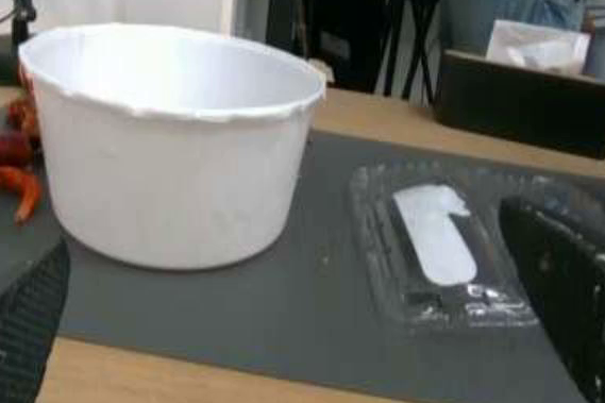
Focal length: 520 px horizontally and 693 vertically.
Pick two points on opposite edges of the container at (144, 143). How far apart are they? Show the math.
True span ≈ 17.3 cm
Edges: (41, 127), (298, 169)
Span in the image = √((298 - 41)² + (169 - 127)²) = 260 px
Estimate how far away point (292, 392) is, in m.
0.267
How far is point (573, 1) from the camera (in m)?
1.122
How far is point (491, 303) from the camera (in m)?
0.338
